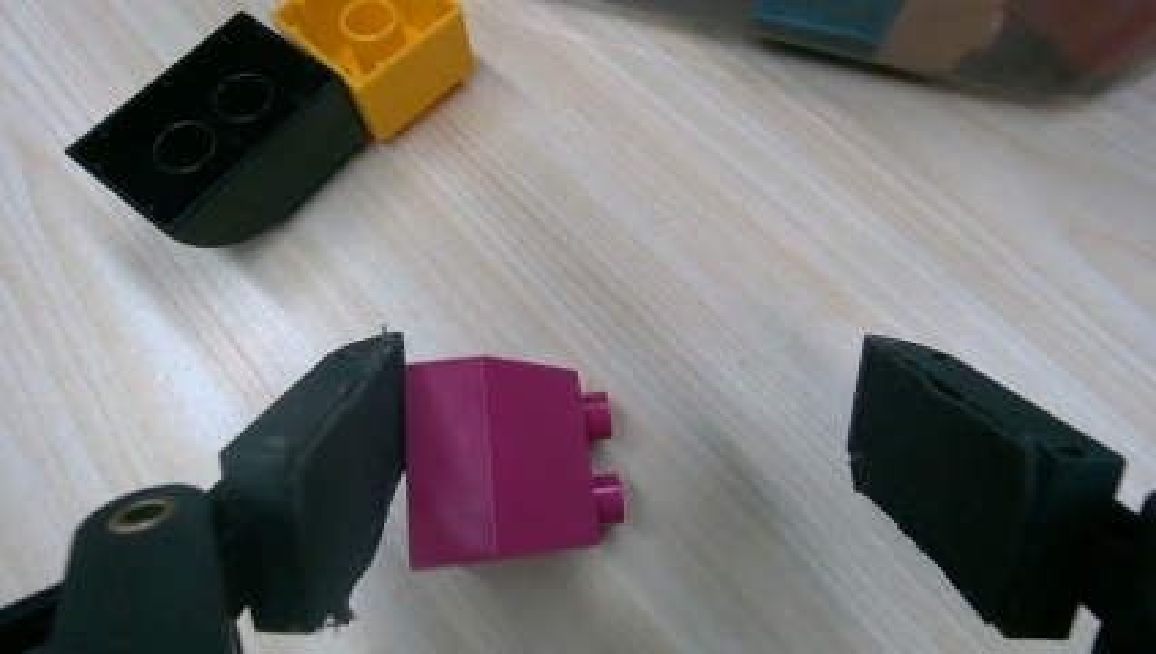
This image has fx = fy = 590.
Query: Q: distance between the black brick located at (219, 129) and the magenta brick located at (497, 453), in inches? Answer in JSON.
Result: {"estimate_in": 3.7}
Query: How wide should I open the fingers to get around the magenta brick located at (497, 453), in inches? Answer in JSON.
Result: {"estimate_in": 1.1}
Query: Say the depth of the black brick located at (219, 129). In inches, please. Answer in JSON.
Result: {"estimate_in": 4.9}
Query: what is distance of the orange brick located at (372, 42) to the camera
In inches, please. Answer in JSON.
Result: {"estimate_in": 5.2}
